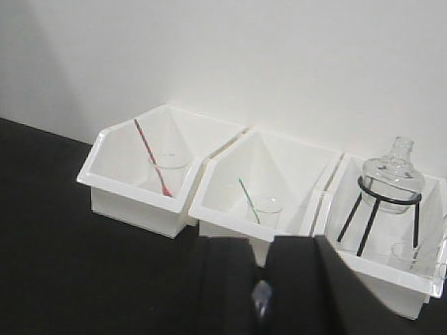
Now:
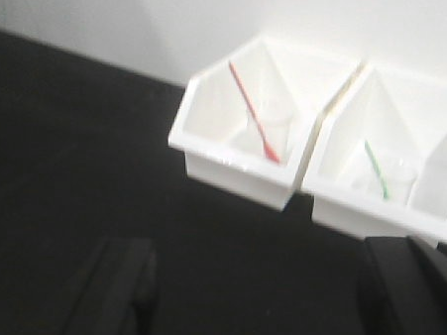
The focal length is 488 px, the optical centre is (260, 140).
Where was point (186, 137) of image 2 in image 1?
[93, 177]
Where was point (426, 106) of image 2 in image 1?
[297, 161]
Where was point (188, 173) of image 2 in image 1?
[93, 209]
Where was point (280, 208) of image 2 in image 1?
[173, 235]
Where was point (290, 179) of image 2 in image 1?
[179, 208]
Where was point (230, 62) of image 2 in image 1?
[136, 120]
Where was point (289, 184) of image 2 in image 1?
[178, 212]
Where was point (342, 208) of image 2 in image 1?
[221, 232]
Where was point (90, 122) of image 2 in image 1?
[7, 170]
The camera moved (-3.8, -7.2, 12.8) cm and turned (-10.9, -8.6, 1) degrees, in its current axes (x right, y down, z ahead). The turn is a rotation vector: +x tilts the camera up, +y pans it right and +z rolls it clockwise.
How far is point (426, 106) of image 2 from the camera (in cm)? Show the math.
Same point in image 1: (297, 161)
Lens distortion: small
Without the rotation = (297, 161) rotated by (10.9, 8.6, -1) degrees = (373, 66)
Parallax in x = 373 - 426 = -53 px
Pixels from centre = 373 - 260 = 113 px
Depth = (focal length * move right - pixels from centre * move ahead) / parallax = (488 * (-3.8) - 113 * 12.8) / (-53) = (-1854.4 - 1446.4) / (-53) = -3300.8 / (-53) = 62.3 cm
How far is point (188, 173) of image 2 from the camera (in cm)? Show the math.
Same point in image 1: (93, 209)
Lens distortion: small
Without the rotation = (93, 209) rotated by (10.9, 8.6, -1) degrees = (173, 117)
Parallax in y = 117 - 173 = -56 px
Pixels from centre = 117 - 140 = -23 px
Depth = (focal length * move down - pixels from centre * move ahead) / parallax = (488 * (-7.2) - (-23) * 12.8) / (-56) = (-3513.6 - (-294.4)) / (-56) = -3219.2 / (-56) = 57.5 cm
